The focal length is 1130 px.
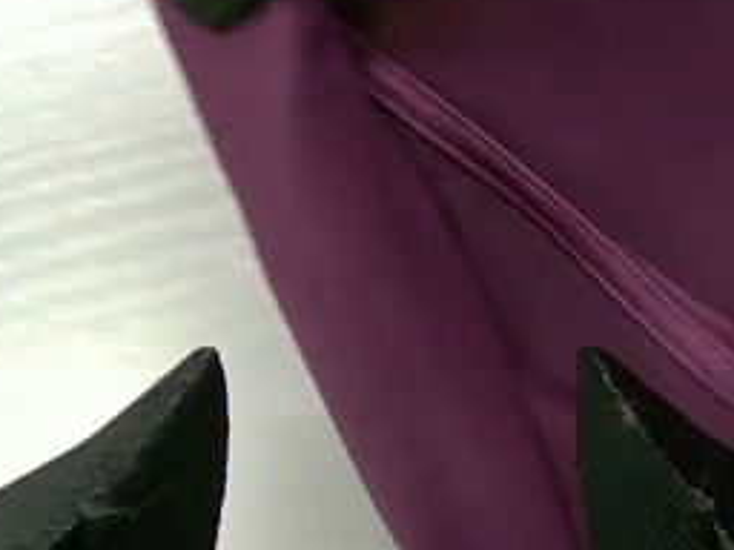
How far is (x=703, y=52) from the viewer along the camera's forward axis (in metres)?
0.202

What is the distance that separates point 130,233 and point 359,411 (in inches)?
2.04

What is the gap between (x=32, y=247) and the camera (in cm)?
20.2

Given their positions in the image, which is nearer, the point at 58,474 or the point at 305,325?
the point at 58,474

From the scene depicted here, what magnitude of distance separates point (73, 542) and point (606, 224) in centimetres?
13.4

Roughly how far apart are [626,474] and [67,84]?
129 millimetres

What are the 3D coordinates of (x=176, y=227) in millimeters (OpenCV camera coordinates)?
(-34, -9, 203)

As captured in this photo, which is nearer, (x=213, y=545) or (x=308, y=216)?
(x=213, y=545)

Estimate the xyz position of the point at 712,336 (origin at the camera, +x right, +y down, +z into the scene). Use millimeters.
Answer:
(63, 11, 203)

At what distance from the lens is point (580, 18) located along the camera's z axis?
201 mm

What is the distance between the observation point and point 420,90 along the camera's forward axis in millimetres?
201

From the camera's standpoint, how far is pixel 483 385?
0.655 ft

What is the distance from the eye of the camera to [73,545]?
3.56 inches

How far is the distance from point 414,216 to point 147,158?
0.160ft

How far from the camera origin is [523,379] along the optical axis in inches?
8.06

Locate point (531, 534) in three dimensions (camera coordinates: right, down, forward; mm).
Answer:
(29, 46, 199)

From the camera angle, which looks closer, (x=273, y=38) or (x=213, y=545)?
(x=213, y=545)

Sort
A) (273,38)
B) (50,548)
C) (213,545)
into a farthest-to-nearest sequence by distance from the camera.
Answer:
(273,38) → (213,545) → (50,548)

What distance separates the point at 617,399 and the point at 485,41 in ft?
0.305

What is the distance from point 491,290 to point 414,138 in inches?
1.22

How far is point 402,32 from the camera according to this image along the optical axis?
0.660 feet

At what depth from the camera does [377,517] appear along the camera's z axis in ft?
0.672

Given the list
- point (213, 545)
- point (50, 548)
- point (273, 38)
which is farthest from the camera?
point (273, 38)
